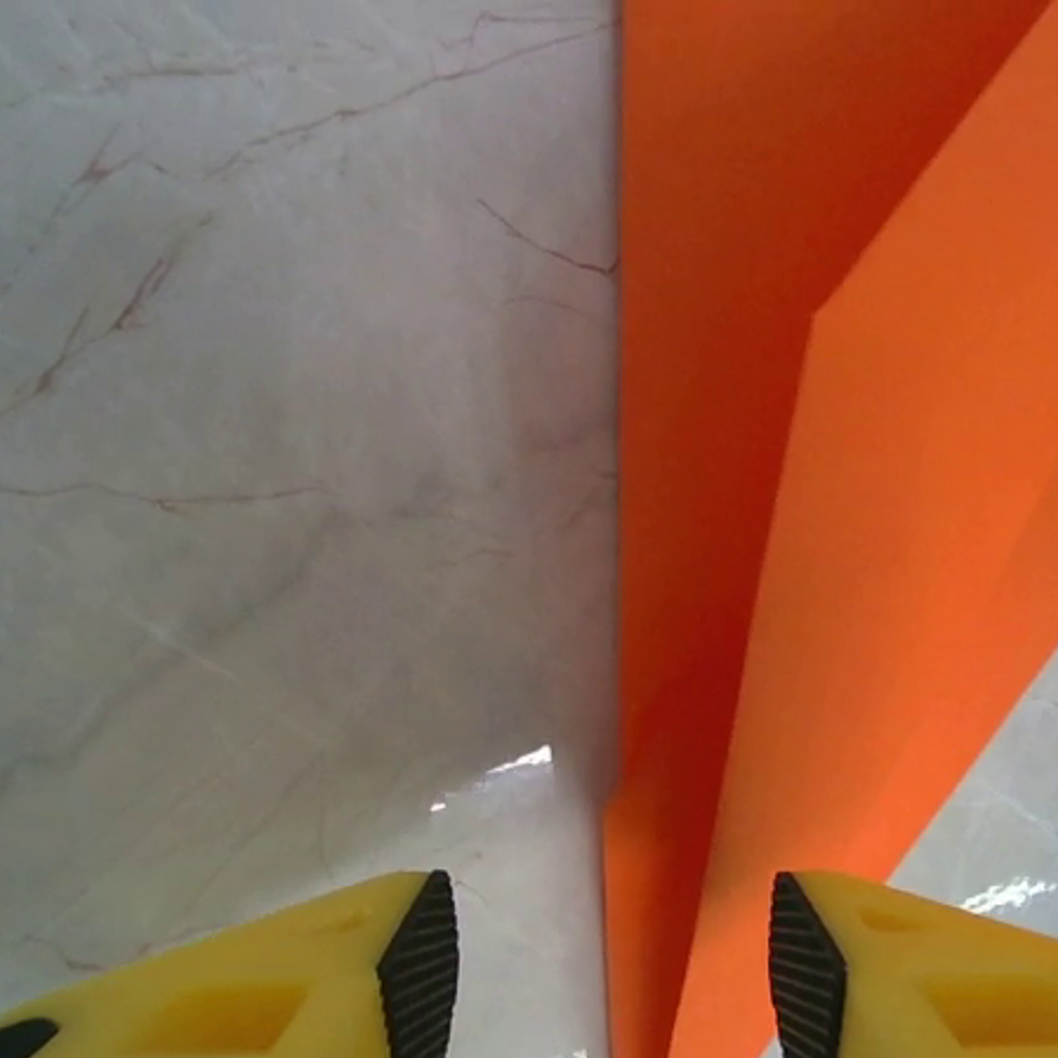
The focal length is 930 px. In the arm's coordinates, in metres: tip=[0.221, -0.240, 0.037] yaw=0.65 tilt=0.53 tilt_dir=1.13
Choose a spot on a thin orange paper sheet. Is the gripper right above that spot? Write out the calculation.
Thin orange paper sheet: at (908, 210)
Where the gripper would land: (523, 823)
Gap right in the image ≈ 0.049 m
Gap up in the image ≈ 0.072 m
Image right, in the arm's axes = (cos(yaw), sin(yaw)) = (cos(0.65), sin(0.65)) = (0.796, 0.605)
Image up, in the arm's axes = (-sin(yaw), cos(yaw)) = (-0.605, 0.796)
Move = gap right × image right + gap up × image up = 0.049 × (0.796, 0.605) + 0.072 × (-0.605, 0.796) = (-0.005, 0.087) m
Goal = tip + move = (0.221, -0.240) + (-0.005, 0.087) = (0.216, -0.153) m
Length of the move = √((-0.005)² + 0.087²) = 0.087 m
Lined up (within 0.02 m)? 0.087 ≥ 0.02, so no
